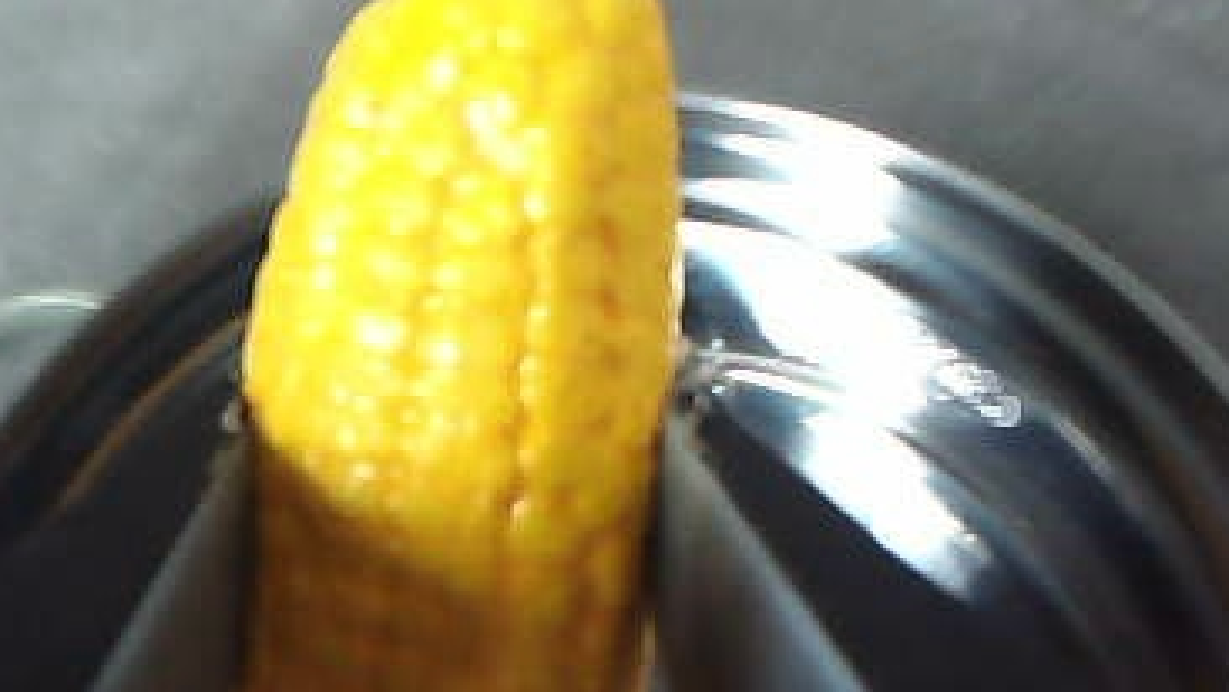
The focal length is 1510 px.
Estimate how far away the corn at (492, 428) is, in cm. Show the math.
True size ≈ 3.1 cm
Opposite edges: (250, 403), (654, 445)
Size in the image = √((654 − 250)² + (445 − 403)²) = 406 px
Depth = focal length × true size ÷ size in the image = 1510 × 3.1 ÷ 406 = 11.5 cm
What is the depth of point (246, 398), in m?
0.12
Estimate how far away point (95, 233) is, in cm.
46.5
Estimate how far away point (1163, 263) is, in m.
0.37
